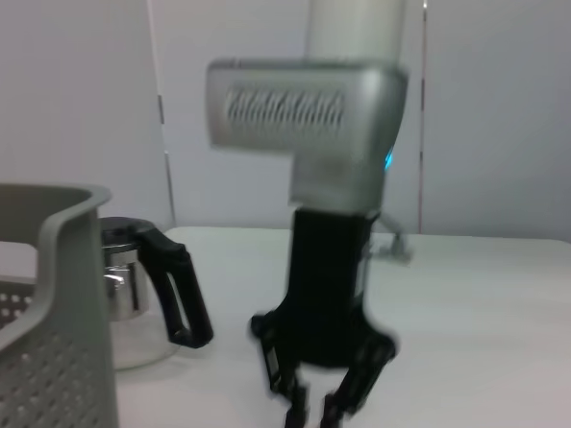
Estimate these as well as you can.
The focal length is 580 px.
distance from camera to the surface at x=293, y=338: 14 inches
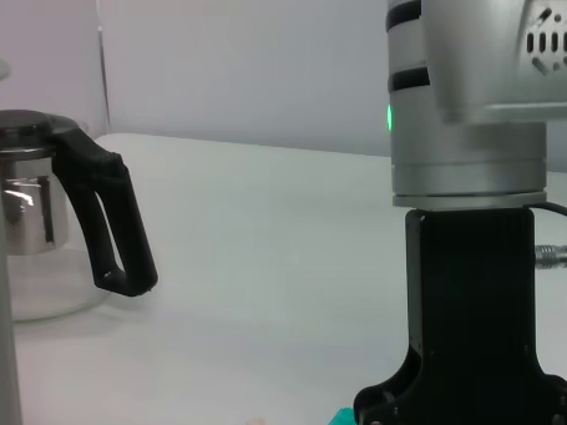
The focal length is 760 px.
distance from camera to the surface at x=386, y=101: 32 inches
